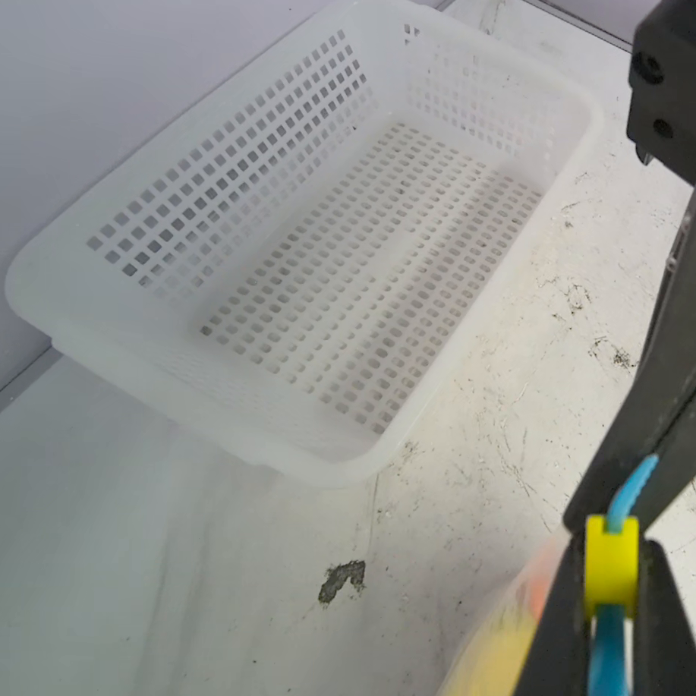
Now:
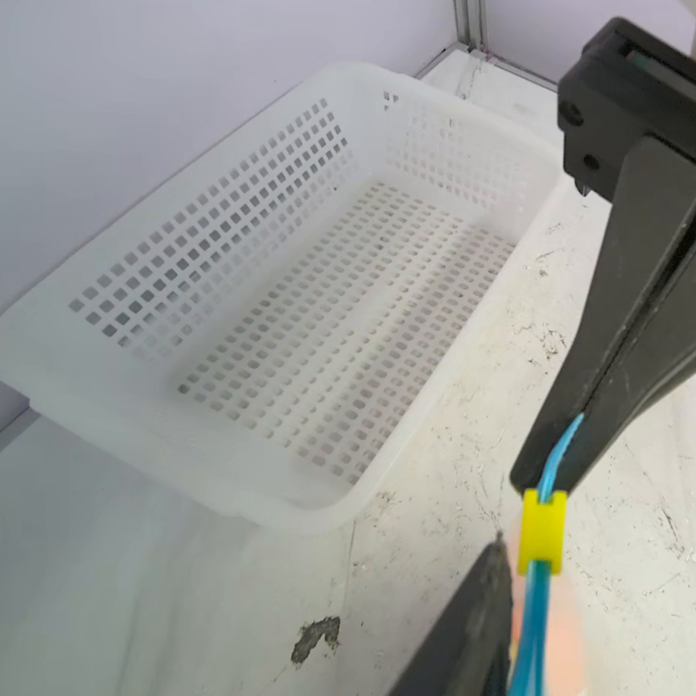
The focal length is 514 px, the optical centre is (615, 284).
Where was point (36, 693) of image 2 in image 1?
[76, 618]
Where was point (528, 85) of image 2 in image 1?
[555, 21]
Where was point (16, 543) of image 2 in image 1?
[50, 476]
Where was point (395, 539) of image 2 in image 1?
[418, 488]
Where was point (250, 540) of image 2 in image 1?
[276, 482]
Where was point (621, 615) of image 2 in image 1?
hidden
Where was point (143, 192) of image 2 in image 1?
[158, 126]
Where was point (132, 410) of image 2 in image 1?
[155, 353]
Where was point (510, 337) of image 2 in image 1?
[534, 290]
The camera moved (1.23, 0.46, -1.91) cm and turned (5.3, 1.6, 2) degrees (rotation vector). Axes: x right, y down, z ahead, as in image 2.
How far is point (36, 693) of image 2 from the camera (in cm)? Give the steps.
Same point in image 1: (76, 618)
Lens distortion: small, but non-square pixels can throw off triangulation
Estimated depth ≈ 31.0 cm
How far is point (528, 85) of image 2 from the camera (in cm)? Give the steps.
Same point in image 1: (555, 21)
Lens distortion: small, but non-square pixels can throw off triangulation
Estimated depth ≈ 68.3 cm
